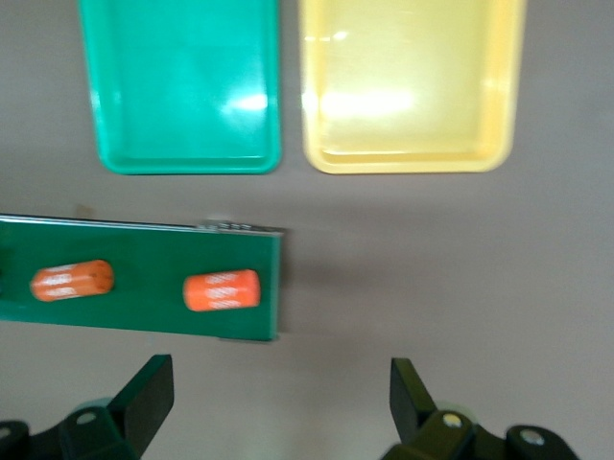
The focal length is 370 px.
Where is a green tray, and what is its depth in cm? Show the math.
Position in the image: (152, 258)
Opposite edges: (136, 329), (140, 224)
Size in the image = sqrt((140 - 136)^2 + (329 - 224)^2) = 105 px
Real size: about 15.0 cm
Distance = focal length * real size / size in the image = 370 * 15.0 / 105 = 52.9 cm
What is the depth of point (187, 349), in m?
0.599
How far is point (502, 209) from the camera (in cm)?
52.4
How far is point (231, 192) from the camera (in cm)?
53.9
